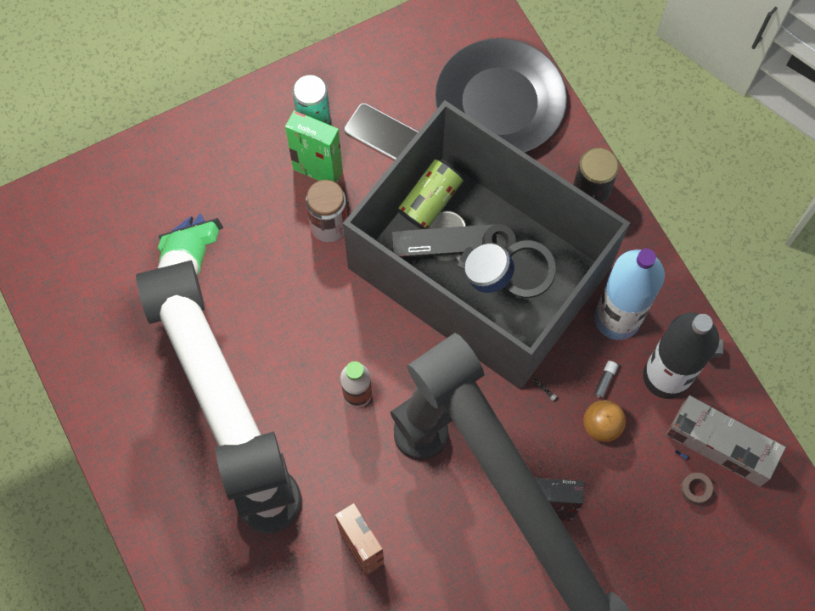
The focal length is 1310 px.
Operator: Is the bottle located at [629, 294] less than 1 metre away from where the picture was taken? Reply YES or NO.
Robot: NO.
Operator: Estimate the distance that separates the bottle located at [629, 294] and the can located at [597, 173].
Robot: 0.31 metres.
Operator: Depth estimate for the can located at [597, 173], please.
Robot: 2.43 metres.
